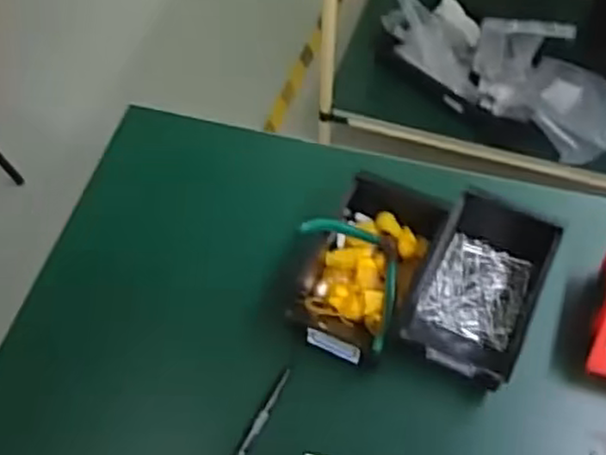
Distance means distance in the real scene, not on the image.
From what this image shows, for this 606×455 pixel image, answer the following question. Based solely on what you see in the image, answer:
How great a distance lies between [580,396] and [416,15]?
1268 mm

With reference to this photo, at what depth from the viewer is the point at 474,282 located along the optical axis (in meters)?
0.716

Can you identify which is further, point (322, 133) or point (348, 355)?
point (322, 133)

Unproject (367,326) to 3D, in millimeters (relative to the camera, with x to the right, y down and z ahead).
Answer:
(64, 97, 674)

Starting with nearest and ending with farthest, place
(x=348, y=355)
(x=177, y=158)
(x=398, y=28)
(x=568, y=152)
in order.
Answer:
(x=348, y=355) → (x=177, y=158) → (x=568, y=152) → (x=398, y=28)

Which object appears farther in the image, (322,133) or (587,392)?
(322,133)

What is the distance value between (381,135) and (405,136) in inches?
2.60

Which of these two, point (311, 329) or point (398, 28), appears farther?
point (398, 28)

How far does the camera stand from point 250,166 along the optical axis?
0.814 metres

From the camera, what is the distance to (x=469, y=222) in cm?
77.4

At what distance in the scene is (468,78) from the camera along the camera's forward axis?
1821mm

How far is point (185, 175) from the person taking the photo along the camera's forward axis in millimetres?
807

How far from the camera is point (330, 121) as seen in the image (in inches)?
71.45

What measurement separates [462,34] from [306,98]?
0.469 metres

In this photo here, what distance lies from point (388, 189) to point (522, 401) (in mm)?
247

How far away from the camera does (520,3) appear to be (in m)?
1.993

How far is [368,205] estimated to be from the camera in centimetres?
72.2

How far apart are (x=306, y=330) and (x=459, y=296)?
0.552 feet

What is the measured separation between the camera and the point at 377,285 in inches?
27.88

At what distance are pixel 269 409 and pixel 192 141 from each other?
0.324 m

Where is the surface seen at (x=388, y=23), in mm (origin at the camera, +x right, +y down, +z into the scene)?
(220, -524, 1769)

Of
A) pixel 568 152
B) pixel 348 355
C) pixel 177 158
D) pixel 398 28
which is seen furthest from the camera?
pixel 398 28

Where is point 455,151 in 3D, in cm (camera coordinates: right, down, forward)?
(40.3, -20.1, 181.6)
